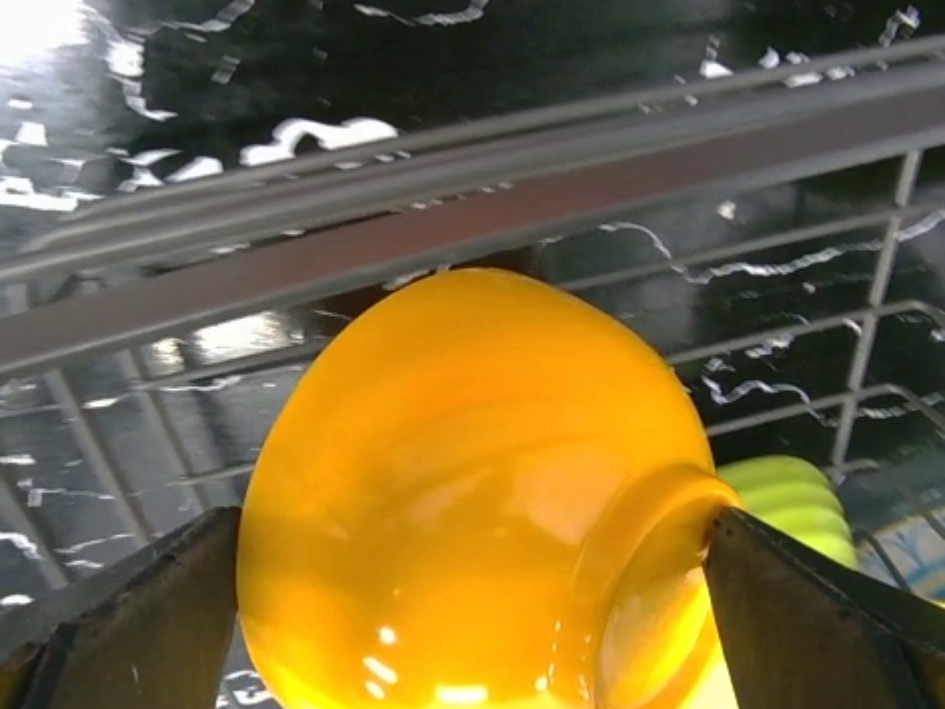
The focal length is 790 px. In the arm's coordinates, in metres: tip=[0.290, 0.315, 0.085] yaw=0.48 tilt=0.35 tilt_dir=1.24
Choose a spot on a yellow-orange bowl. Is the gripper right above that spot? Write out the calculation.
Yellow-orange bowl: at (457, 533)
Spot straight below the gripper: (473, 521)
Gap right in the picture ≈ -0.008 m
Gap up in the picture ≈ 0.019 m
Picture right, in the arm's axes = (cos(yaw), sin(yaw)) = (cos(0.48), sin(0.48)) = (0.887, 0.462)
Picture up, in the arm's axes = (-sin(yaw), cos(yaw)) = (-0.462, 0.887)
Move = gap right × picture right + gap up × picture up = -0.008 × (0.887, 0.462) + 0.019 × (-0.462, 0.887) = (-0.016, 0.013) m
Target = tip + move = (0.290, 0.315) + (-0.016, 0.013) = (0.274, 0.328) m
Distance to move = √((-0.016)² + 0.013²) = 0.021 m
Lined up (within 0.02 m)? 0.021 ≥ 0.02, so no
